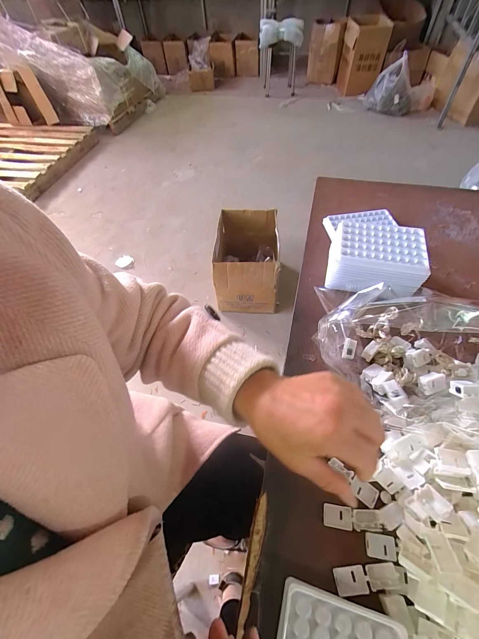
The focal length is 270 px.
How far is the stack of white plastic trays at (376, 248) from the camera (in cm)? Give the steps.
Edges: (328, 253), (428, 253)
Physical span ~ 15.8 cm
Apparent span = 428 - 328 = 100 px
Depth = focal length * physical span / apparent span = 270 * 15.8 / 100 = 42.7 cm
